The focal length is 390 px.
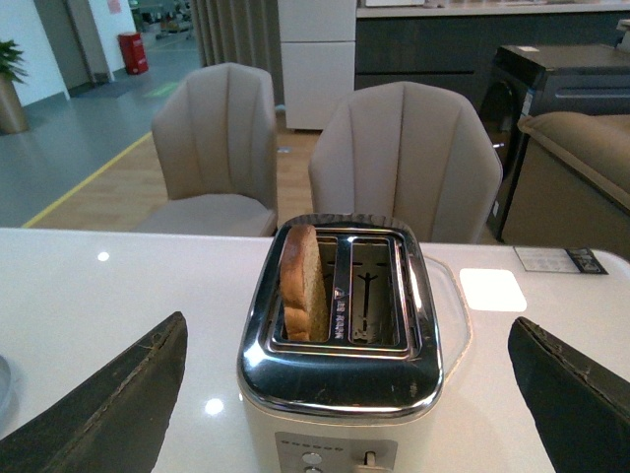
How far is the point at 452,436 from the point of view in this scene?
42.5 cm

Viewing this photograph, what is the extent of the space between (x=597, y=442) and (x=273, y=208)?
141.8 centimetres

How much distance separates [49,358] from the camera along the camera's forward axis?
526 mm

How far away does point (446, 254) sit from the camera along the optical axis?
0.703 m

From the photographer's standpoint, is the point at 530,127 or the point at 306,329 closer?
the point at 306,329

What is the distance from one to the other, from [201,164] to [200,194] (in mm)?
126

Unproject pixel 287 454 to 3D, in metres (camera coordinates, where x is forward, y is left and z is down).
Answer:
(0.285, 0.020, 0.156)

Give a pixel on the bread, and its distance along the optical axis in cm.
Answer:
(299, 282), 30.9 cm

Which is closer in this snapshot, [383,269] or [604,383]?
[604,383]

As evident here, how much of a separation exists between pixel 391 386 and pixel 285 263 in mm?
123

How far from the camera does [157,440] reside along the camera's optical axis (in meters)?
0.086

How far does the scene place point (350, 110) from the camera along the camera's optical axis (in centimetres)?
104.1

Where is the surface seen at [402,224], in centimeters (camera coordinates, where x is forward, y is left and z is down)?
(42.8, -9.5, -1.9)

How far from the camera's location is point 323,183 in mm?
1031

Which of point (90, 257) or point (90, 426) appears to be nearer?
point (90, 426)

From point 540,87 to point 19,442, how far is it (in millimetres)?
1993

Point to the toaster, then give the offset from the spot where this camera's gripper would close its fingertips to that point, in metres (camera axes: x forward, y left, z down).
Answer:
(341, 370), offset (0.173, -0.010, 0.068)

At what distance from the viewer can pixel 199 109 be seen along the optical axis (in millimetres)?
1389

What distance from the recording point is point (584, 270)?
0.656 meters
